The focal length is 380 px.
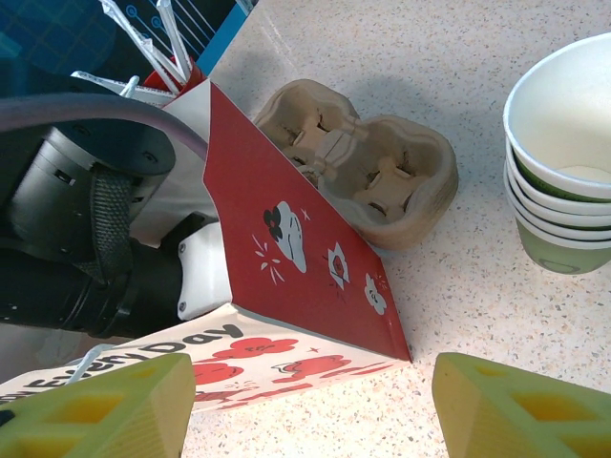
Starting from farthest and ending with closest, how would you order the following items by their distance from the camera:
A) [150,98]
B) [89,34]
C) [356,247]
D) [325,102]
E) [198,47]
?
[198,47] > [89,34] > [150,98] > [325,102] > [356,247]

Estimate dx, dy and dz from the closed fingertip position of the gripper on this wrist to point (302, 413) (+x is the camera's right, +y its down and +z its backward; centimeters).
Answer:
(-0.6, 14.0, -26.7)

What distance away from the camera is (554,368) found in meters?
0.286

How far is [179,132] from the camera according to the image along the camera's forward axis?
152 millimetres

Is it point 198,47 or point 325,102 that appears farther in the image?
point 198,47

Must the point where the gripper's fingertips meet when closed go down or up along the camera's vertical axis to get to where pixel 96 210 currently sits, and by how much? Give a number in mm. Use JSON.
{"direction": "up", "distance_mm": 43}

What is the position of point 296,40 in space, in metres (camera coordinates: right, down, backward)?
(-0.017, -0.306, -0.591)

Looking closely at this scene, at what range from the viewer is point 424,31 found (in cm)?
47.8

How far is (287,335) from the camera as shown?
159mm

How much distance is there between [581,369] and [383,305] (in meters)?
0.153

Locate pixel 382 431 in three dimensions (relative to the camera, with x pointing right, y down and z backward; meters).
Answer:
(0.066, 0.173, -0.322)

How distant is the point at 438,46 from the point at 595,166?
292mm

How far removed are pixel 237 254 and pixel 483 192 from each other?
0.307 metres

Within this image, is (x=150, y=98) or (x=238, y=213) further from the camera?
(x=150, y=98)

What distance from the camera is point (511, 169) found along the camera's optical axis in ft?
0.690

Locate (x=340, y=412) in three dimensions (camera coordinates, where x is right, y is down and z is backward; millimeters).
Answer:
(31, 167, -344)

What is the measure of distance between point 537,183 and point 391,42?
14.97 inches

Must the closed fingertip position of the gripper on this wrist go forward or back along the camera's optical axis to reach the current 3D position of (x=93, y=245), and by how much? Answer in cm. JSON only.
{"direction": "forward", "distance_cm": 6.4}

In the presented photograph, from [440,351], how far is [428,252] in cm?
9.4

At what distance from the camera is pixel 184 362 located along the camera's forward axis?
0.287 feet

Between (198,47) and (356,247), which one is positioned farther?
(198,47)

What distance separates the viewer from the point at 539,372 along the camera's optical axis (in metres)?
0.289

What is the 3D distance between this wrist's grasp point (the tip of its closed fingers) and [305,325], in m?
0.072

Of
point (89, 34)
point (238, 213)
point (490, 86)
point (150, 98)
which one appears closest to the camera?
point (238, 213)

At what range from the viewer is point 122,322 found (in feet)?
0.631

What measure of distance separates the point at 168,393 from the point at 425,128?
29.8 cm

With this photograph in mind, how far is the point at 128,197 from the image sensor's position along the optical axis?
0.150m
